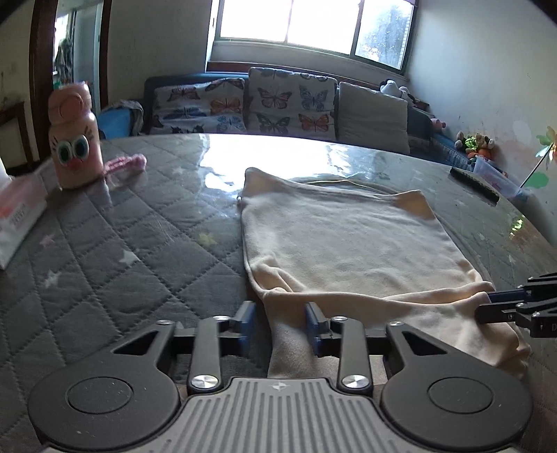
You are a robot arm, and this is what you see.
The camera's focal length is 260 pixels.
need distance the black remote seen at (473, 183) to the point at (169, 300)
Options: 10.1 inches | 28.9 inches | 17.0 inches
28.9 inches
Looking at this photo, what's the depth of the grey quilted cover seen at (122, 244)?
Options: 8.8 inches | 42.2 inches | 25.0 inches | 14.8 inches
8.8 inches
Looking at this photo, what's the depth of the pink cartoon bottle seen at (73, 139)?
Options: 20.5 inches | 9.5 inches
9.5 inches
distance the pink cartoon bottle seen at (73, 139) and the cream garment seen at (348, 244)
Options: 14.9 inches | 21.4 inches
14.9 inches
Give the depth of the cream garment seen at (348, 244) relative to the camera.
Options: 73.4 inches | 20.4 inches | 38.7 inches | 10.8 inches
10.8 inches
